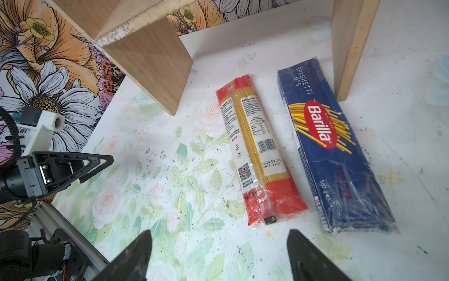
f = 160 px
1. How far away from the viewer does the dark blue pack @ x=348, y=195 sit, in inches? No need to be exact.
7 in
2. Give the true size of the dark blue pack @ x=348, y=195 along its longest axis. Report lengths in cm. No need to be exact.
26 cm
